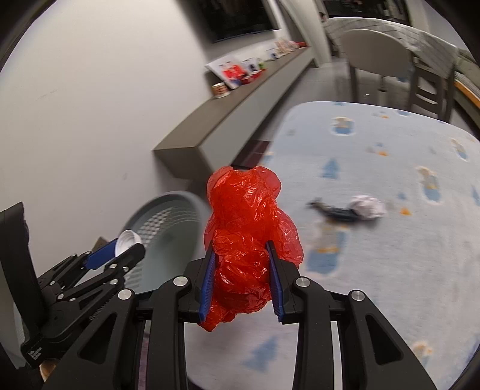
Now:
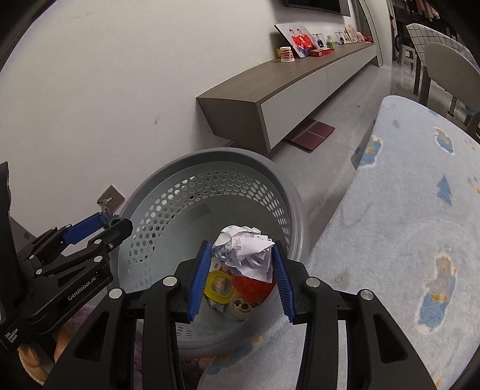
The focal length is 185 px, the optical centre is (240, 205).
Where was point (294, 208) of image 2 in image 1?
[202, 218]
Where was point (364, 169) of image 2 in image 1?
hidden
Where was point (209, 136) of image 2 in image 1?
[170, 179]
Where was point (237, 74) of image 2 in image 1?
[182, 120]
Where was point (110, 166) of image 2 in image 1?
[96, 220]
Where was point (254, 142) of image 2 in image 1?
[204, 177]
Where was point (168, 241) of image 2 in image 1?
[149, 263]
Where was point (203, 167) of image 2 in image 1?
[159, 207]
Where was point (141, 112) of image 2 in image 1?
[111, 172]
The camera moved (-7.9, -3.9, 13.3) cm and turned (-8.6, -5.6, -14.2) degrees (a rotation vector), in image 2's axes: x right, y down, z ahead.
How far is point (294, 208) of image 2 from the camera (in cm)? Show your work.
In image 1: (202, 218)
Lens distortion: small
Without the rotation = (202, 218) rotated by (8.6, 5.6, 14.2) degrees = (222, 183)
Shift in x = 222 - 294 = -72 px
Pixels from centre = 222 - 240 = -18 px
Depth = (focal length * move right - pixels from centre * move ahead) / shift = (185 * (-7.9) - (-18) * 13.3) / (-72) = (-1461.5 - (-239.4)) / (-72) = -1222.1 / (-72) = 17.0 cm
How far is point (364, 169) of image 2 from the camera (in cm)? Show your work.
In image 1: hidden, so can't triangulate
Estimated depth: about 19.1 cm
